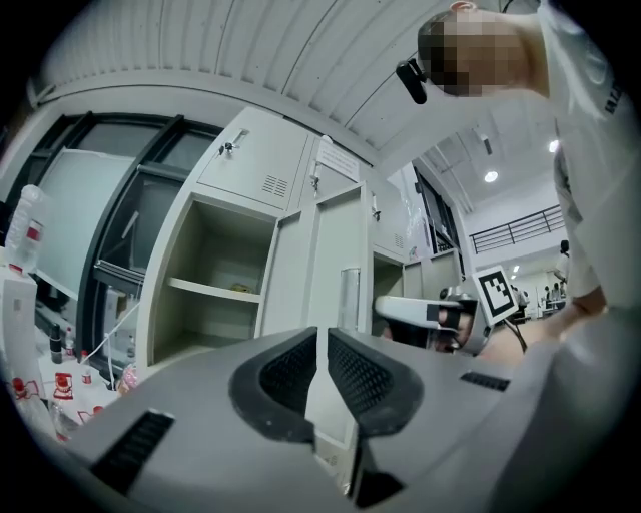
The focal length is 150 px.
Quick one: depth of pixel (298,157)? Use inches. 19.0 inches
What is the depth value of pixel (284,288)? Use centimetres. 30.8 centimetres
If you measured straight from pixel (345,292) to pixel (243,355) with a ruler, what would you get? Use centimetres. 16.4 centimetres
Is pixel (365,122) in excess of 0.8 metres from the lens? Yes
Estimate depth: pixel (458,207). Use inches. 165.4 inches
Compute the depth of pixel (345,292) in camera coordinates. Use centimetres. 21.2 centimetres
